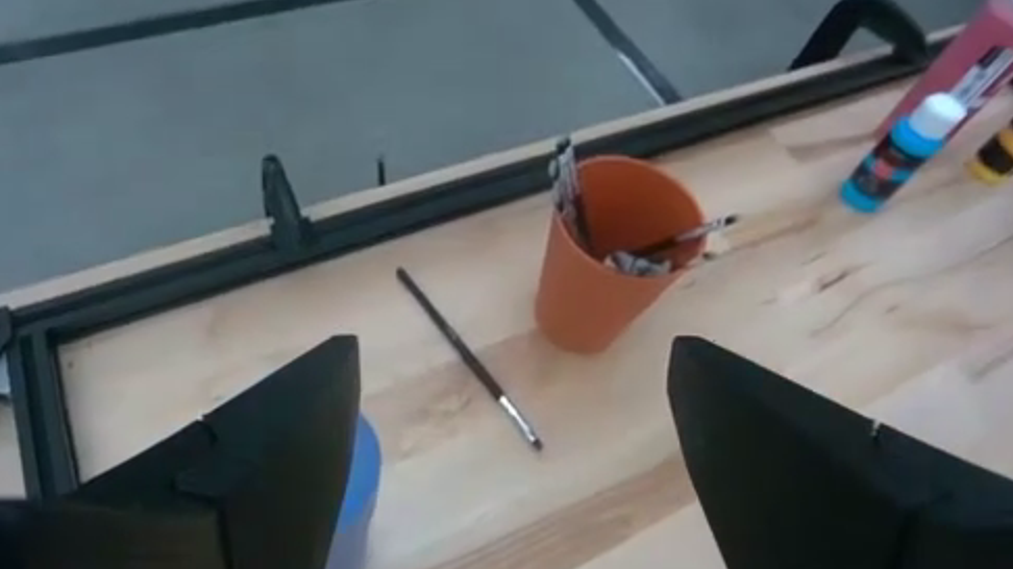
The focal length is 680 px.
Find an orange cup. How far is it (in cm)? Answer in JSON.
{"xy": [640, 209], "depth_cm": 38.8}
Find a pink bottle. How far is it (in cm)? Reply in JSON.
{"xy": [1007, 34], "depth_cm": 47.5}
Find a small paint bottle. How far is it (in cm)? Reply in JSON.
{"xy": [913, 140], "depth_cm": 47.6}
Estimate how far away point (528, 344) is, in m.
0.421
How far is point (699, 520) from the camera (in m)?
0.371
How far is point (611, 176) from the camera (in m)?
0.380
